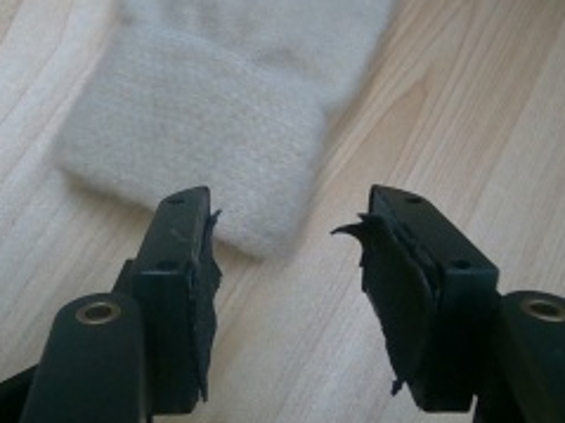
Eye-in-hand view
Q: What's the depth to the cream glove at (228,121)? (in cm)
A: Roughly 16.3 centimetres.
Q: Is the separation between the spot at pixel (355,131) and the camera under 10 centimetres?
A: nope
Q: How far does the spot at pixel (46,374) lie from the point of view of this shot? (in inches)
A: About 2.4 inches from the camera.
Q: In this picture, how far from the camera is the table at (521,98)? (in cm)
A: Estimated at 20.7 centimetres.
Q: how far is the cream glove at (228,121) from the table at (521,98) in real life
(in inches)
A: Around 4.7 inches, point to point.
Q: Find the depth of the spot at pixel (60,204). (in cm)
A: Approximately 14.8 centimetres.
